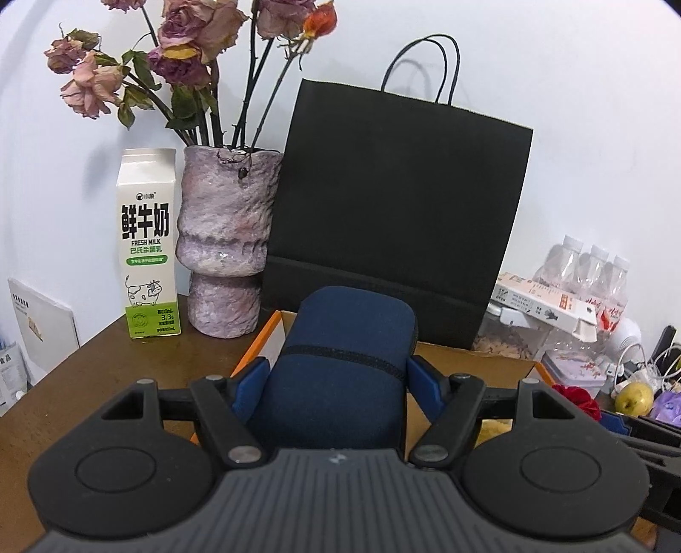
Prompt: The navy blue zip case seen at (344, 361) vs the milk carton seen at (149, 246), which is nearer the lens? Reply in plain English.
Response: Comparing how far the navy blue zip case seen at (344, 361) and the milk carton seen at (149, 246) are from the camera, the nearer is the navy blue zip case.

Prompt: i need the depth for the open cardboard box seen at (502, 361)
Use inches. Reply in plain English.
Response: The distance between the lens and the open cardboard box seen at (502, 361) is 13.2 in.

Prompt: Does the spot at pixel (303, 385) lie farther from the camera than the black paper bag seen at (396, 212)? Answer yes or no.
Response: no

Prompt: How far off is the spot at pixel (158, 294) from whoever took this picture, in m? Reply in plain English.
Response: The spot at pixel (158, 294) appears at a camera distance of 0.342 m.

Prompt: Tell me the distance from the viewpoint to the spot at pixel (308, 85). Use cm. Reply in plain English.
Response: Measured from the camera, the spot at pixel (308, 85) is 28.4 cm away.

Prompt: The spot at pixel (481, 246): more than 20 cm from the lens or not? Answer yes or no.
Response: yes

